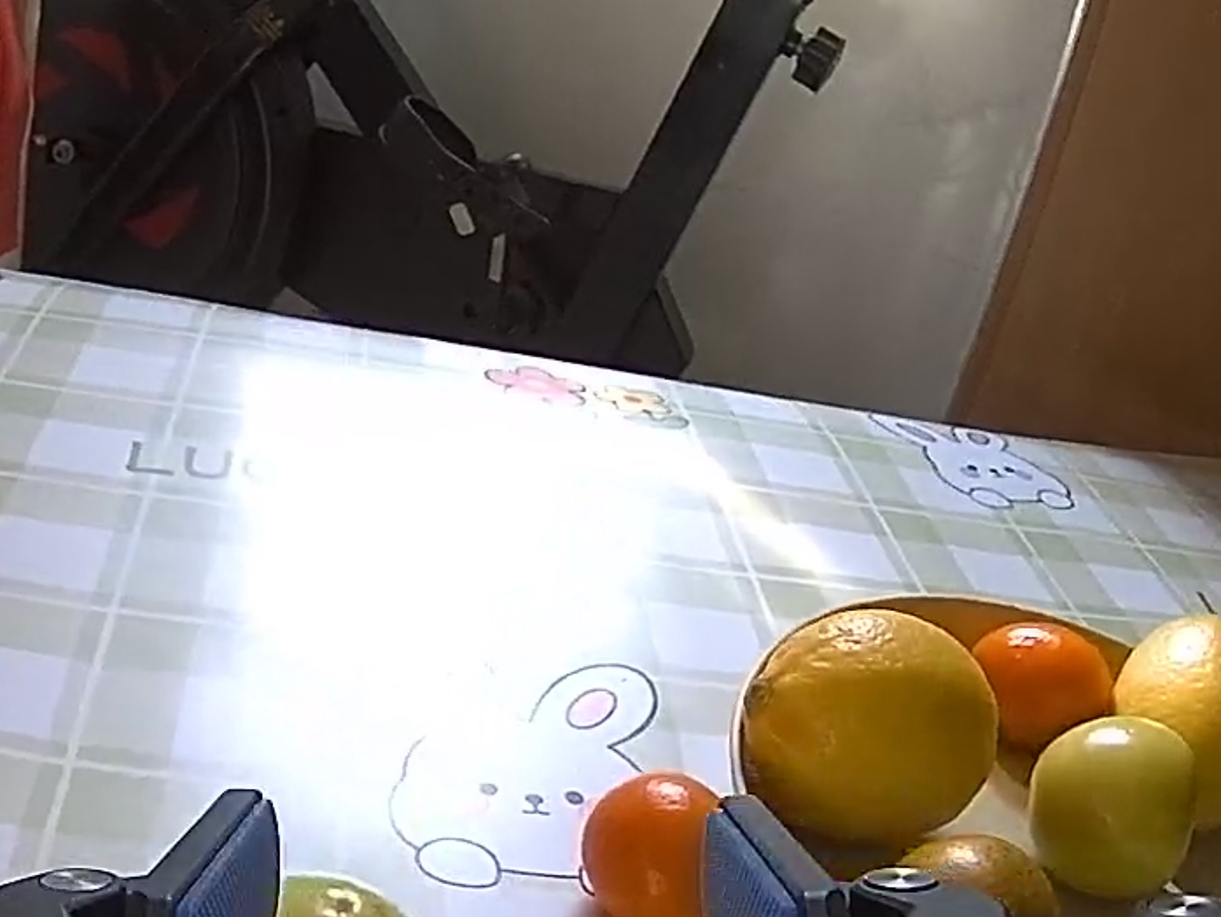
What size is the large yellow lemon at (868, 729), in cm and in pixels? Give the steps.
Real size ≈ 5.5 cm
Endpoints: (857, 846), (880, 609)
Apparent size = √((880 - 857)² + (846 - 609)²) = 238 px
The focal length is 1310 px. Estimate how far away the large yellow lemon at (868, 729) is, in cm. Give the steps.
Depth = focal length · real size / apparent size = 1310 · 5.5 / 238 = 30.3 cm
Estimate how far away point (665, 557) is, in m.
0.415
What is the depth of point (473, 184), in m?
0.930
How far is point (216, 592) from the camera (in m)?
0.350
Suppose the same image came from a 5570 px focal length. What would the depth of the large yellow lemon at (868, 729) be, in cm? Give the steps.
Depth = focal length · real size / apparent size = 5570 · 5.5 / 238 = 128.7 cm
